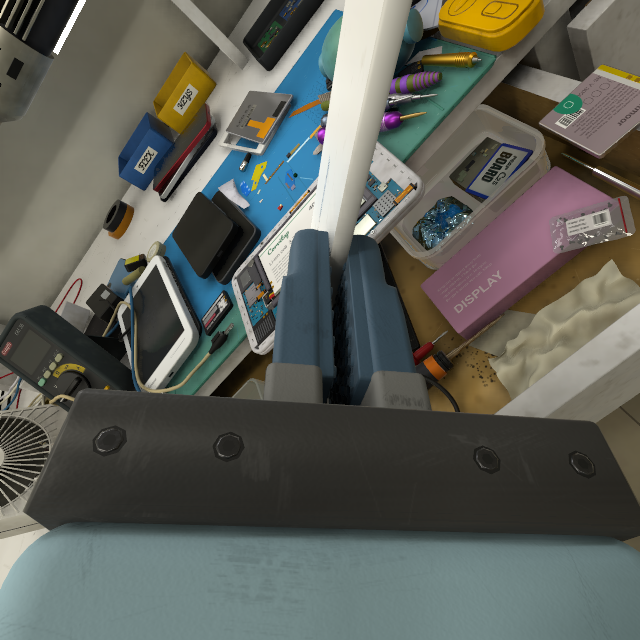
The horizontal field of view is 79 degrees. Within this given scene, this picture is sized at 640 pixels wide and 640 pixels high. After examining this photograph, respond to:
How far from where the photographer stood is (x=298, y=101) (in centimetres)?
44.5

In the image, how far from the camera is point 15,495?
424mm

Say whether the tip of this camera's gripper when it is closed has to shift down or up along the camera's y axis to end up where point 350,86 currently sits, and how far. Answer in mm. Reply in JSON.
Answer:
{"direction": "up", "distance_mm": 49}

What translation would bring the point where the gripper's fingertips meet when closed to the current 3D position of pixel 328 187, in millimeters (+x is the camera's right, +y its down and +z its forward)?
(1, -34, 10)

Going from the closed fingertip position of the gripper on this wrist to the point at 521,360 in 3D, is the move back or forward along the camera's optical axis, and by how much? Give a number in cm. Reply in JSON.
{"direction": "forward", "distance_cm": 13.9}

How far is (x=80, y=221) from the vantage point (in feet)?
2.85

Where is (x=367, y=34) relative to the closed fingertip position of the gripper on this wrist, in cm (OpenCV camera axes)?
(0.8, -4.7, -4.7)

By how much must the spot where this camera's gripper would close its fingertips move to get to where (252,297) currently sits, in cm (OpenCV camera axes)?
(-6.4, -0.7, 22.6)

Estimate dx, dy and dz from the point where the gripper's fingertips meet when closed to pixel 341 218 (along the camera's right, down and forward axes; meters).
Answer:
(0.003, -0.012, -0.031)

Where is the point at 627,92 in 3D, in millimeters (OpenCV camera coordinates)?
(187, -138, 236)

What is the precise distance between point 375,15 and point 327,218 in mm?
61

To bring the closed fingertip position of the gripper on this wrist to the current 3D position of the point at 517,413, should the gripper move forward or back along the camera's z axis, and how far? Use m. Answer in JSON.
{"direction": "forward", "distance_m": 0.078}

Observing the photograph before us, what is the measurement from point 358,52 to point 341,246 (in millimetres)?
47

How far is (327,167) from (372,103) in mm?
76

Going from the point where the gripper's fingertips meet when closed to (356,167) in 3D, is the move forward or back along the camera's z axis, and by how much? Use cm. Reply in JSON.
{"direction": "back", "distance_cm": 4.1}

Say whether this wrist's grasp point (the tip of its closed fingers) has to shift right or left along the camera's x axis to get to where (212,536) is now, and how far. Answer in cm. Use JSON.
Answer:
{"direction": "left", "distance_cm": 1.7}

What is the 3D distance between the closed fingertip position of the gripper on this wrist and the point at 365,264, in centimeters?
2.6

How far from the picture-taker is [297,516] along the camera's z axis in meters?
0.06

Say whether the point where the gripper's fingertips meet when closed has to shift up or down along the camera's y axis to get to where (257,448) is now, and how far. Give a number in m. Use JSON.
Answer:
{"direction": "down", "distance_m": 0.035}

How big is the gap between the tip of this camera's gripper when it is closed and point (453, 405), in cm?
20.1
